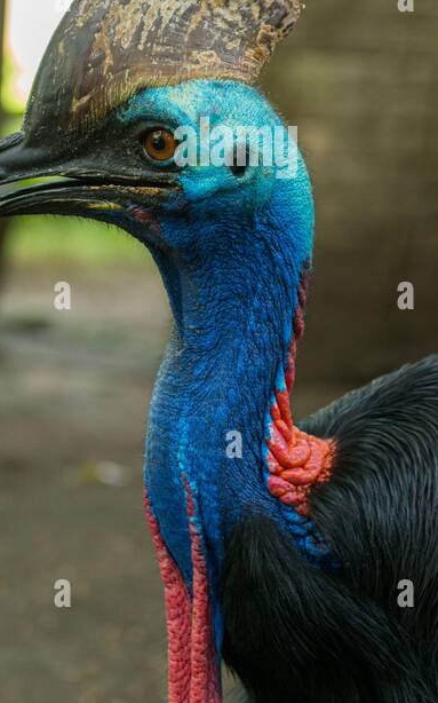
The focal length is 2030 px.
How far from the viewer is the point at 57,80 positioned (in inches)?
98.5

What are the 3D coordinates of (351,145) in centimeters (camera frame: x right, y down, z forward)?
(57, -89, 876)

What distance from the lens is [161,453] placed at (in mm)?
2641

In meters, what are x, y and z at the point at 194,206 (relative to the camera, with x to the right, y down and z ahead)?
(-0.03, -0.18, 2.57)

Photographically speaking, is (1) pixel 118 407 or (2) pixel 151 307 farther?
(2) pixel 151 307

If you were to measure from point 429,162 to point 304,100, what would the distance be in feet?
2.18

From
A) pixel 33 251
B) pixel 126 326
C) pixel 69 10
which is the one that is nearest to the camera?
pixel 69 10

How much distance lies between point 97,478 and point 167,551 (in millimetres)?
4955

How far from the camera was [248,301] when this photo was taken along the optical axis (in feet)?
8.57

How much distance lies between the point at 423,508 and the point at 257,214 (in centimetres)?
43

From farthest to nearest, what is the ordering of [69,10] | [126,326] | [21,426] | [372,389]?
[126,326] → [21,426] → [372,389] → [69,10]

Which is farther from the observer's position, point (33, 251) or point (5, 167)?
point (33, 251)

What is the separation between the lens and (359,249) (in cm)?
881

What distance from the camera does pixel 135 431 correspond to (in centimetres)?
852

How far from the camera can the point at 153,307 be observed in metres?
12.6

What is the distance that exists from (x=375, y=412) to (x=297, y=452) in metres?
0.20

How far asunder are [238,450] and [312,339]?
633 cm

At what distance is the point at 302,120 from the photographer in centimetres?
873

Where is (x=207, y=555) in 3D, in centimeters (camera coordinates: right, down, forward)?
(-1, 26, 262)

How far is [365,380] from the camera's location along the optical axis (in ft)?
29.4

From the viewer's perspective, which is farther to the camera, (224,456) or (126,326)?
(126,326)

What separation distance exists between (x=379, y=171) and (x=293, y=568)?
20.9 ft

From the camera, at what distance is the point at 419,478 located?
263 centimetres
